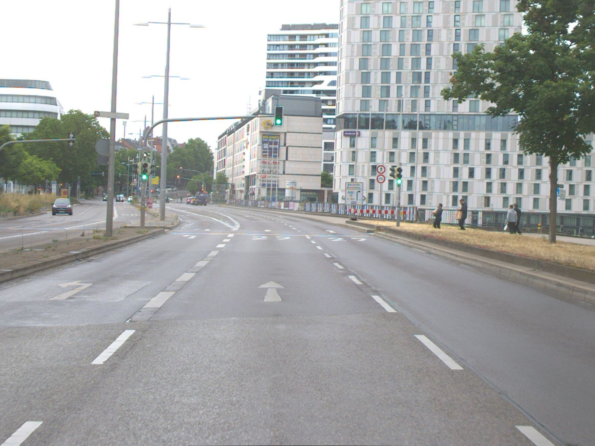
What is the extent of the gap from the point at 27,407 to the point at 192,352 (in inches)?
144

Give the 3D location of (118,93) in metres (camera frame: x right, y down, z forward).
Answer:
(-6.23, -4.46, 44.14)

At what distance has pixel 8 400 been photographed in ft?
32.1

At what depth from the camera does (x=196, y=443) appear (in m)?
8.12

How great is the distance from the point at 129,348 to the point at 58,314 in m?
3.77

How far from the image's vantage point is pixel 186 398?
9955 millimetres

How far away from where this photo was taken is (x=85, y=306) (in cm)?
1805

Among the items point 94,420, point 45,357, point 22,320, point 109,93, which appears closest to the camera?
point 94,420

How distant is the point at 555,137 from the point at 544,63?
8.23 ft

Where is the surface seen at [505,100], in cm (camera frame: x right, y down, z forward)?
(729, -425, 4469)

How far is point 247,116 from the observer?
2421 inches

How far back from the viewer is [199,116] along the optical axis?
2421 inches

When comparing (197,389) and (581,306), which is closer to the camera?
(197,389)

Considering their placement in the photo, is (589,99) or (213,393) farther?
(589,99)

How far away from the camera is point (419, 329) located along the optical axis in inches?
617

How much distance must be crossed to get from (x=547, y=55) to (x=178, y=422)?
35420mm

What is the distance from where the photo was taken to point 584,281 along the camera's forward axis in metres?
22.8

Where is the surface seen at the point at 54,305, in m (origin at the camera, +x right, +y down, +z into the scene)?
(-3.46, 1.17, 18.14)

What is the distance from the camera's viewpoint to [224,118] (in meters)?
61.5

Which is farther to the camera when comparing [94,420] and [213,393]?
[213,393]

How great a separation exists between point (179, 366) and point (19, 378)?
1664mm

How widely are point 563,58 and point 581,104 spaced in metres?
1.80

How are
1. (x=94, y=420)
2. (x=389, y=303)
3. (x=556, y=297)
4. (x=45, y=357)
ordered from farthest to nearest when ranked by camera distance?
(x=556, y=297) → (x=389, y=303) → (x=45, y=357) → (x=94, y=420)
